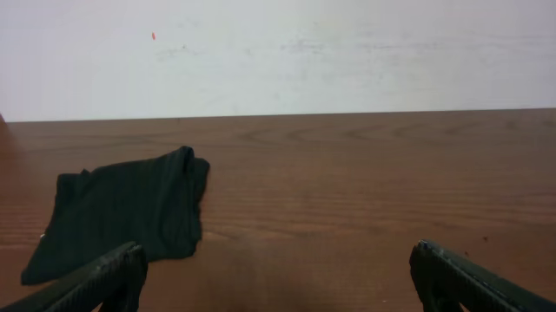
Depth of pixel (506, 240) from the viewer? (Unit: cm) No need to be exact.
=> 31
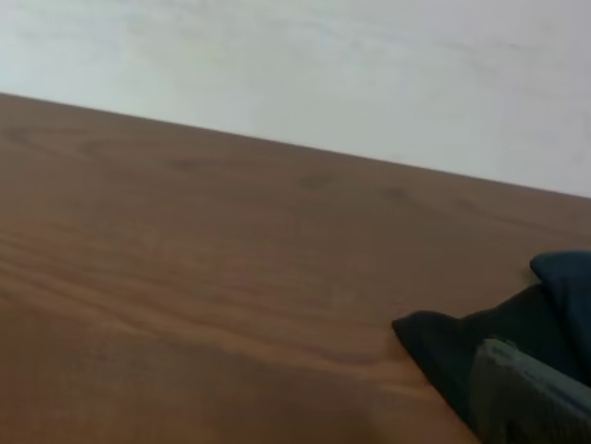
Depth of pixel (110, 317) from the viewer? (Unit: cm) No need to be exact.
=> 33
